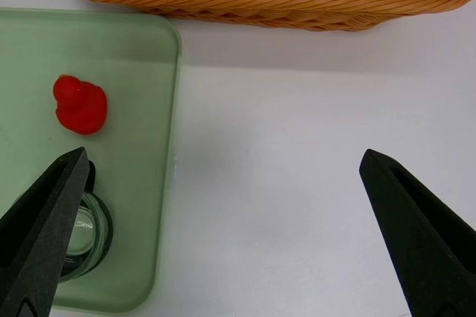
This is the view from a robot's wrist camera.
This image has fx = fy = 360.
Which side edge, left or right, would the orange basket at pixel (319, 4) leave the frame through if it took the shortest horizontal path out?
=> Right
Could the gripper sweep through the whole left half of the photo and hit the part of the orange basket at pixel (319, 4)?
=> No
